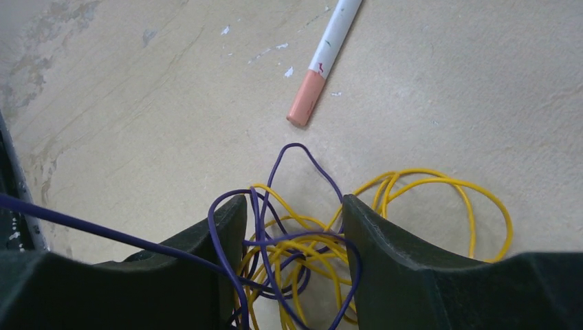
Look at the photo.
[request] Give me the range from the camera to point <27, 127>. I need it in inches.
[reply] 11.8 in
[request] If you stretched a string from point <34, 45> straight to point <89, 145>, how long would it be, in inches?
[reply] 7.6 in
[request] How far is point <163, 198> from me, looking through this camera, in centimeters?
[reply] 20.5 cm
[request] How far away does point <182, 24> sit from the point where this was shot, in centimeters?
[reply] 24.3 cm
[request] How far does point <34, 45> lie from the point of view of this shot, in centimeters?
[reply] 33.8 cm
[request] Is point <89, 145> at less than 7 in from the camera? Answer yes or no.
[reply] no
